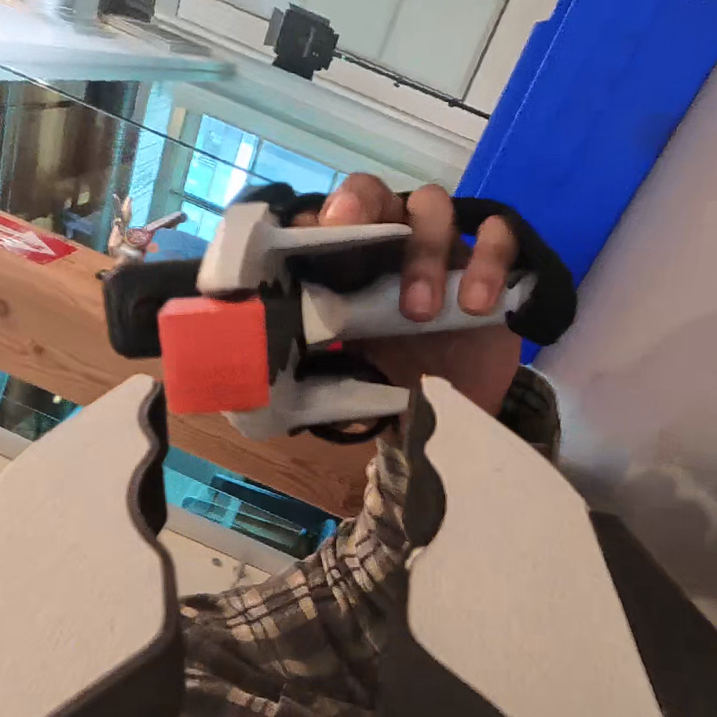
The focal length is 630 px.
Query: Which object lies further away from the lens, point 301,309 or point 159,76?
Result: Point 159,76
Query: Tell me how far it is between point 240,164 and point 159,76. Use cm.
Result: 148.7 cm
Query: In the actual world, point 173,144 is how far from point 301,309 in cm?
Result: 250.0 cm
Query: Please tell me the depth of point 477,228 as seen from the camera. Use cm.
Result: 25.9 cm
